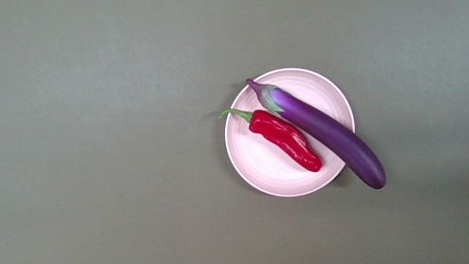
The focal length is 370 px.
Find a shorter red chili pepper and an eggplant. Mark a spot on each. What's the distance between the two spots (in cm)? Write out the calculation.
Shorter red chili pepper: at (275, 130), depth ≈ 55.6 cm
Eggplant: at (303, 116), depth ≈ 53.2 cm
Offset in the image plane ≈ 4.0 cm
Depth offset = 55.6 − 53.2 = 2.4 cm
Total distance = √(offset in the image plane² + depth offset²) = √(4.0² + 2.4²) = 4.7 cm
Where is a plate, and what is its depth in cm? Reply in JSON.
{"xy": [256, 159], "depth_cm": 59.6}
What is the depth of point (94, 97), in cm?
60.1
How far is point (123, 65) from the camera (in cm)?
58.9
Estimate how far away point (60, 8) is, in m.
0.579
